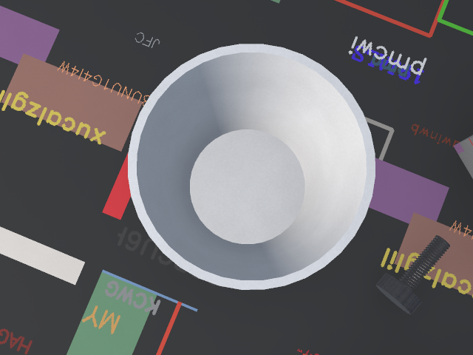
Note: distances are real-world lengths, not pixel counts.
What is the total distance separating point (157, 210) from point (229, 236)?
2.71 inches

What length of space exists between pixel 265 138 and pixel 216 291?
7.2 centimetres

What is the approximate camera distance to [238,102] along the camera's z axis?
0.274 m

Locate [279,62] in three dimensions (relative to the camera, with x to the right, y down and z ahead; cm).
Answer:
(1.5, -4.0, 23.5)

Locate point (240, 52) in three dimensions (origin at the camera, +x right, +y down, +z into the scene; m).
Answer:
(0.001, -0.042, 0.230)

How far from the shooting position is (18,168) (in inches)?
12.17

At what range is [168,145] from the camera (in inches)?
10.20

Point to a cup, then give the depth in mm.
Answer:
[251, 166], 305 mm

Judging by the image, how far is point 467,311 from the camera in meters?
0.303

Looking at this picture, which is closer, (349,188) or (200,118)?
(349,188)

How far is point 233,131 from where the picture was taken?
1.008ft

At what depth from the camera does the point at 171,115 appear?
24.7 cm

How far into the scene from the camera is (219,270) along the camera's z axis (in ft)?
0.759

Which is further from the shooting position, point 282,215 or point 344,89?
point 282,215

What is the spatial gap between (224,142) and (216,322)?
0.080m

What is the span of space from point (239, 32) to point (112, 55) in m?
0.060

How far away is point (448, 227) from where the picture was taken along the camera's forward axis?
0.307 metres

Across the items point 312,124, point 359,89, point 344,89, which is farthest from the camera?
point 359,89
